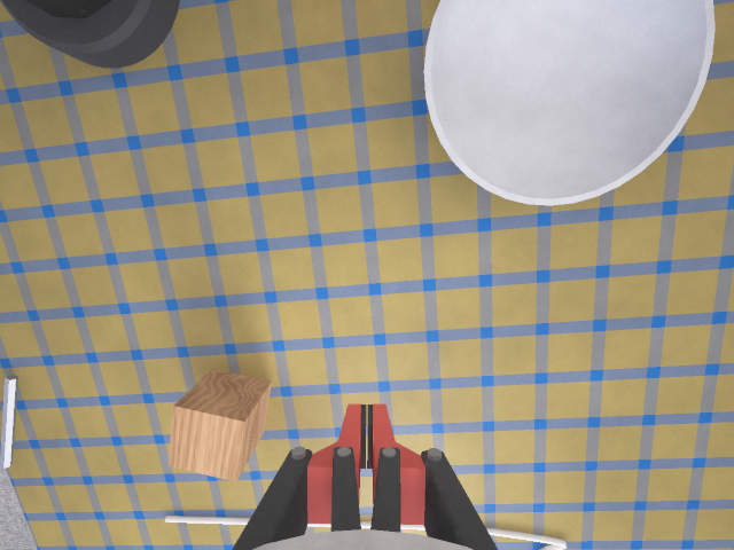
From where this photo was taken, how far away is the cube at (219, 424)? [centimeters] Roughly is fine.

Around 17 cm

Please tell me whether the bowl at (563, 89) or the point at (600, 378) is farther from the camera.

The point at (600, 378)

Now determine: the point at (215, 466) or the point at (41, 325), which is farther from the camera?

The point at (41, 325)

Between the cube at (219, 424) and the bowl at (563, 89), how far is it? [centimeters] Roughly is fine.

Around 25 cm

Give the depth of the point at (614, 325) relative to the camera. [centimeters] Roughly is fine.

Around 19 cm

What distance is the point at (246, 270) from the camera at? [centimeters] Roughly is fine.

Around 20 cm

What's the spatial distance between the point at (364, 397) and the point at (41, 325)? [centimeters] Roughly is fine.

Around 22 cm

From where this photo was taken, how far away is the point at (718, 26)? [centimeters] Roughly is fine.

Around 15 cm

